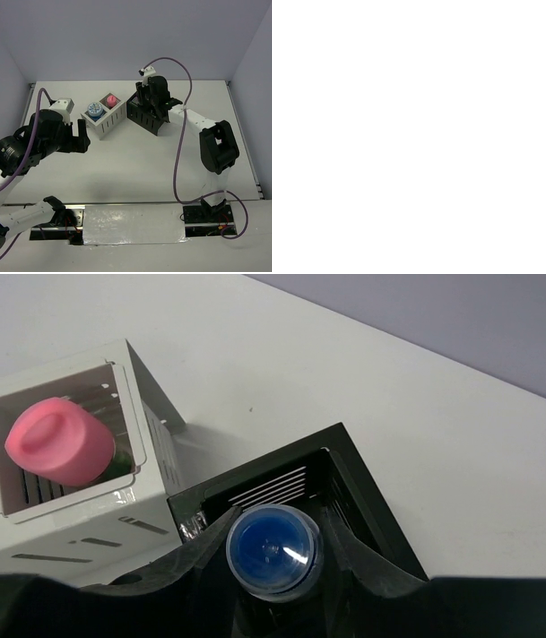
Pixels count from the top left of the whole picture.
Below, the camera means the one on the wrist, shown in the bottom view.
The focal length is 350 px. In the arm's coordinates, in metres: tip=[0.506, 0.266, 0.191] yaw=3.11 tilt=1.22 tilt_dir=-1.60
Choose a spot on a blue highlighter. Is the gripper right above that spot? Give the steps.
Blue highlighter: at (274, 549)
Spot straight below the gripper: (291, 558)
Gap right in the image ≈ 0.000 m
Gap up in the image ≈ -0.018 m, after correcting for the viewing angle (in raw pixels, the point is above the landing spot)
Image right, in the arm's axes = (cos(yaw), sin(yaw)) = (cos(3.11), sin(3.11)) = (-1.000, 0.032)
Image up, in the arm's axes = (-sin(yaw), cos(yaw)) = (-0.032, -1.000)
Move = gap right × image right + gap up × image up = 0.000 × (-1.000, 0.032) + (-0.018) × (-0.032, -1.000) = (0.001, 0.018) m
Target = tip + move = (0.506, 0.266) + (0.001, 0.018) = (0.507, 0.284) m
Distance to move = √(0.001² + 0.018²) = 0.018 m
Lined up (within 0.02 m)? 0.018 < 0.02, so yes
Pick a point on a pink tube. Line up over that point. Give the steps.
Pink tube: at (59, 442)
Spot straight below the gripper: (291, 558)
Gap right in the image ≈ -0.114 m
Gap up in the image ≈ 0.040 m
Image right, in the arm's axes = (cos(yaw), sin(yaw)) = (cos(3.11), sin(3.11)) = (-1.000, 0.032)
Image up, in the arm's axes = (-sin(yaw), cos(yaw)) = (-0.032, -1.000)
Move = gap right × image right + gap up × image up = -0.114 × (-1.000, 0.032) + 0.040 × (-0.032, -1.000) = (0.113, -0.044) m
Target = tip + move = (0.506, 0.266) + (0.113, -0.044) = (0.619, 0.222) m
Distance to move = √(0.113² + (-0.044)²) = 0.121 m
Lined up already (within 0.02 m)? 0.121 ≥ 0.02, so no
